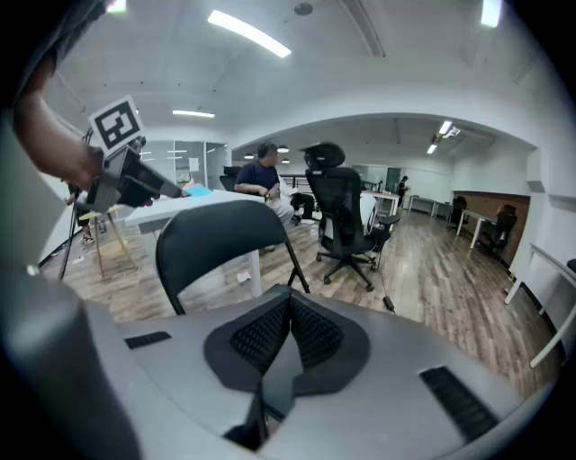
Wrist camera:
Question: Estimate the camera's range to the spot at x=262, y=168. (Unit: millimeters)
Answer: 1467 millimeters

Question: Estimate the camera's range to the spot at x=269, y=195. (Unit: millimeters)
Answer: 1583 millimeters

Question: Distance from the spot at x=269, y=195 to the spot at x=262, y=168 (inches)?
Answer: 12.8 inches

